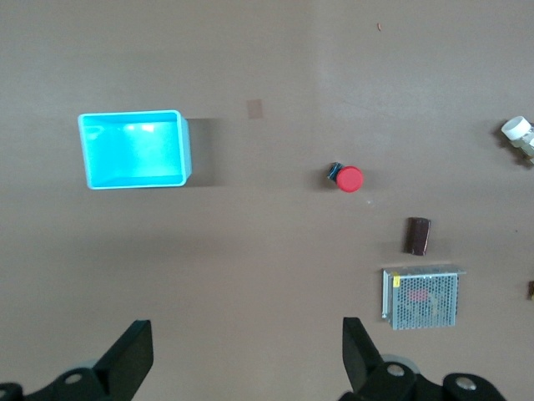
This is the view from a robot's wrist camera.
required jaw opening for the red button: 0.037 meters.
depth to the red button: 0.469 meters.
